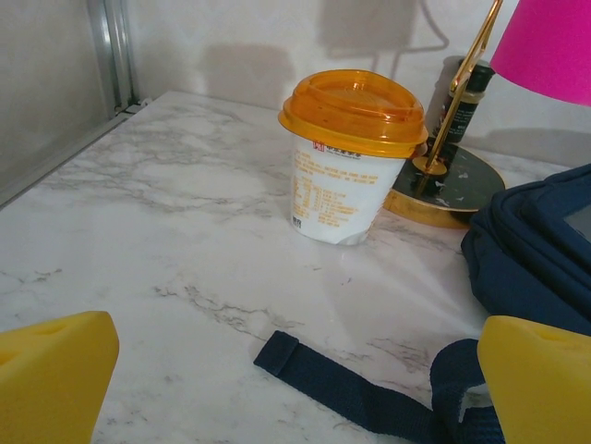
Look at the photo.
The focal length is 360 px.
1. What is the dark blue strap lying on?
The dark blue strap is lying on a white marble-patterned surface.
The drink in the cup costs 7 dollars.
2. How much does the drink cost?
7 dollars
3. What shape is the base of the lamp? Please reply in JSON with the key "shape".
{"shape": "round"}
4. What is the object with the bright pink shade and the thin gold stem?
It is a lamp.
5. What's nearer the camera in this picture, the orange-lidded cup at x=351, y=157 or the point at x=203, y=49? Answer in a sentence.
Of the orange-lidded cup at x=351, y=157 and the point at x=203, y=49, the shallower in depth is the orange-lidded cup at x=351, y=157.
